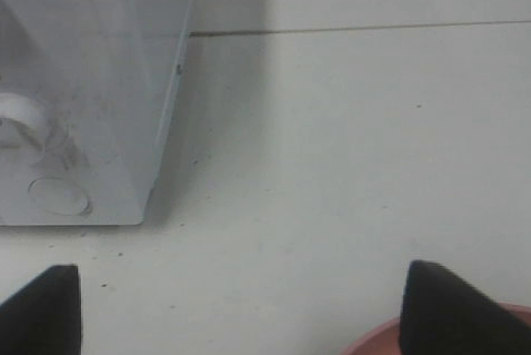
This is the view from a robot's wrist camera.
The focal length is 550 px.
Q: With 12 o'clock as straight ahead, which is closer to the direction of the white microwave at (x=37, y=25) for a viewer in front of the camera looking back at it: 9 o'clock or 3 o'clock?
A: 3 o'clock
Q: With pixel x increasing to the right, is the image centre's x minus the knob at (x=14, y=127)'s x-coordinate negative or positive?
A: positive
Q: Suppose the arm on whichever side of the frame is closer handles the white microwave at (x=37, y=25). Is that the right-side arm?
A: no
